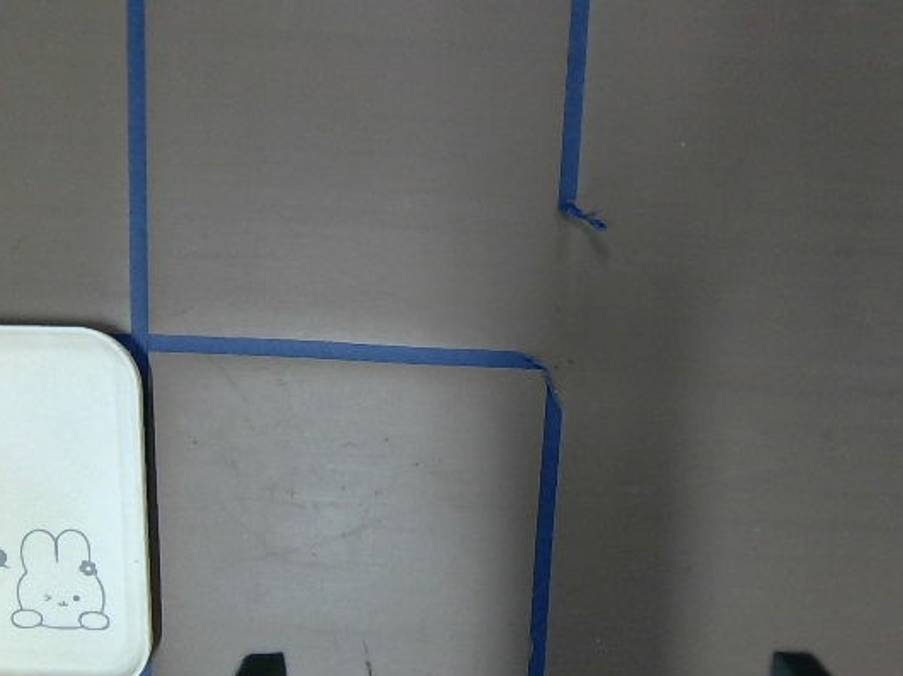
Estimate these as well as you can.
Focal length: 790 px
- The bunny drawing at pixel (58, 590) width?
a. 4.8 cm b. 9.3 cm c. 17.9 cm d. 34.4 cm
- a. 4.8 cm
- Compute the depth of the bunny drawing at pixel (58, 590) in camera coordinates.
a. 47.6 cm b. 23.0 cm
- a. 47.6 cm
